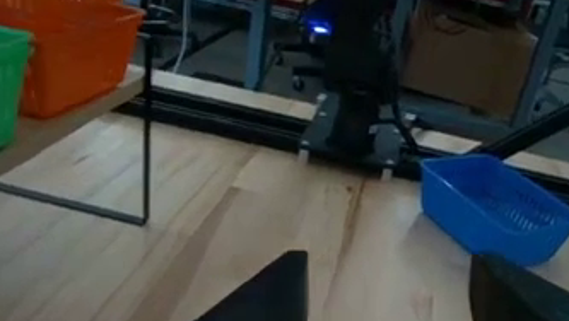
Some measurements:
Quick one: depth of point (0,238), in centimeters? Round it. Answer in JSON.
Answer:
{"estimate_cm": 51}
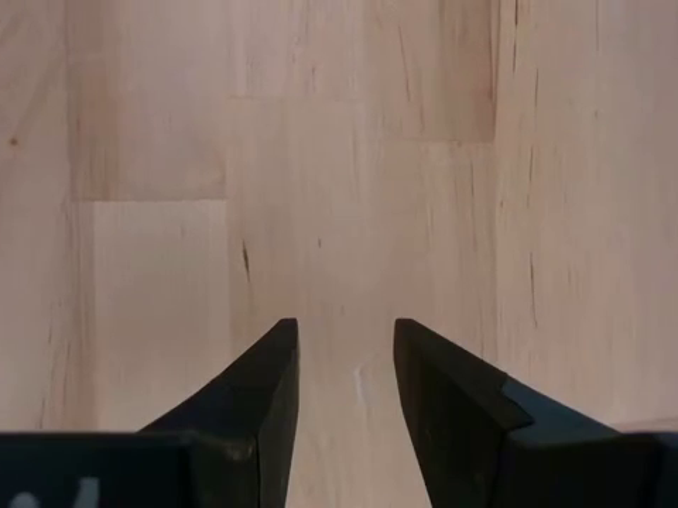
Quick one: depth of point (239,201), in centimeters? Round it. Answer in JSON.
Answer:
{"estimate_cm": 14}
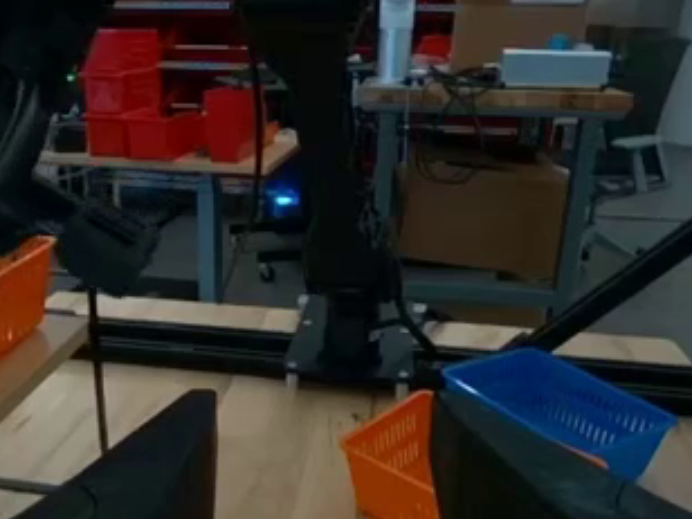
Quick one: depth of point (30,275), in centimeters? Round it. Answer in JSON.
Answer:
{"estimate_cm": 44}
